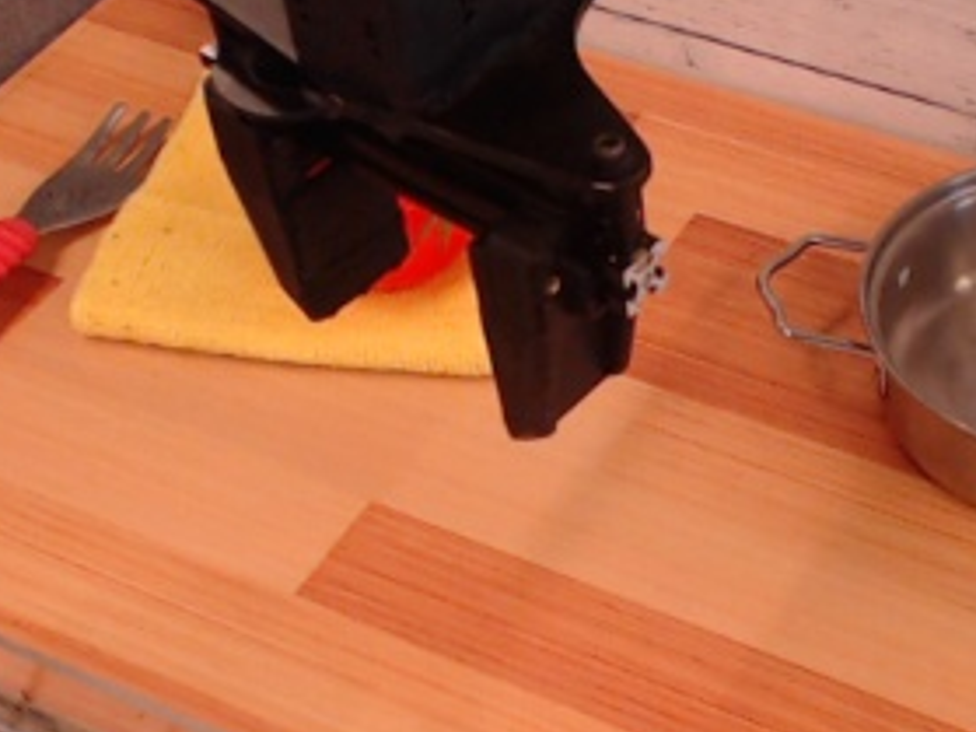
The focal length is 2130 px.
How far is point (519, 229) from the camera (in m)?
0.335
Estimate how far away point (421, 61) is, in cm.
33.0
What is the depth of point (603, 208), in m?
0.330
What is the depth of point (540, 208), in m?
0.336
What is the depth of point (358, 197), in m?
0.395
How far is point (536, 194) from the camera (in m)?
0.335
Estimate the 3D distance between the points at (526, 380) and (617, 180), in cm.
4.9
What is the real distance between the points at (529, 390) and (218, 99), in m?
0.074
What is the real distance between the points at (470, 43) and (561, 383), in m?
0.058
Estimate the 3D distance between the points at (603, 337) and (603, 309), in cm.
0.6
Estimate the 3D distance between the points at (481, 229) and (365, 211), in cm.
5.2
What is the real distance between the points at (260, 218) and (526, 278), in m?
0.073
